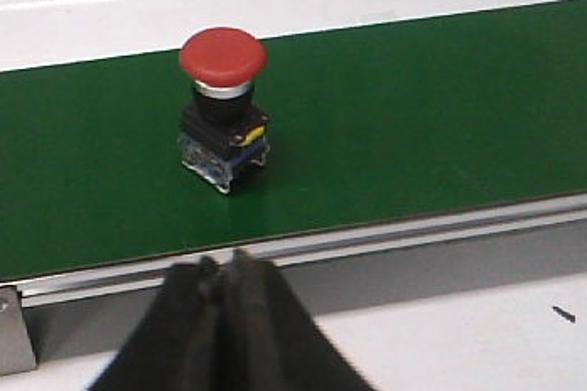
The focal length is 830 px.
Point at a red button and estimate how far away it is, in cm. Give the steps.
Position in the image: (221, 58)
Opposite edges: (181, 57), (265, 57)
Size in the image = 265 − 181 = 84 px
True size ≈ 3.9 cm
Depth = focal length × true size ÷ size in the image = 830 × 3.9 ÷ 84 = 38.5 cm
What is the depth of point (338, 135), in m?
0.441
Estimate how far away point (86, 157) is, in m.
0.431
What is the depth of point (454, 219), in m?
0.405
